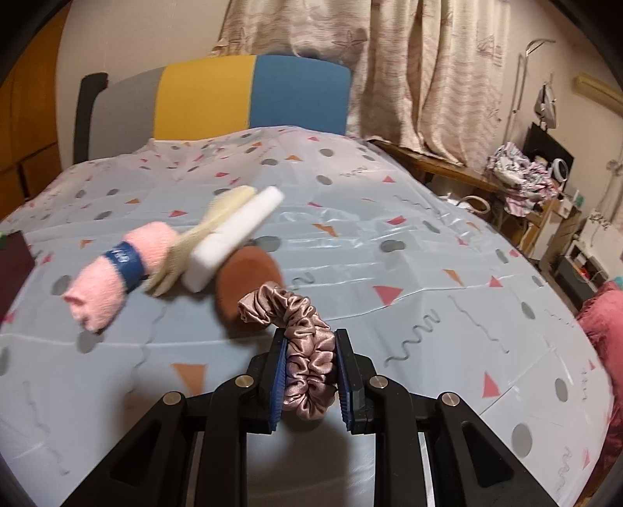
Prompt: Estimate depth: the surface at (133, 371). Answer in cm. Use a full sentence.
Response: The surface at (133, 371) lies at roughly 11.8 centimeters from the camera.

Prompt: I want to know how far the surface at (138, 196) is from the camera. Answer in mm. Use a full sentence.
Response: From the lens, the surface at (138, 196) is about 306 millimeters away.

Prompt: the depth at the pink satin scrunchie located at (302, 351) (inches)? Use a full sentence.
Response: The pink satin scrunchie located at (302, 351) is at a depth of 4.0 inches.

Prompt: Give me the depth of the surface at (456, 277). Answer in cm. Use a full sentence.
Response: The distance from the camera to the surface at (456, 277) is 24.0 centimeters.

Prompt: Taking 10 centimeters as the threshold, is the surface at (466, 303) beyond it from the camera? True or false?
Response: true

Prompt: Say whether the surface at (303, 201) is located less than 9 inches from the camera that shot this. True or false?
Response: false

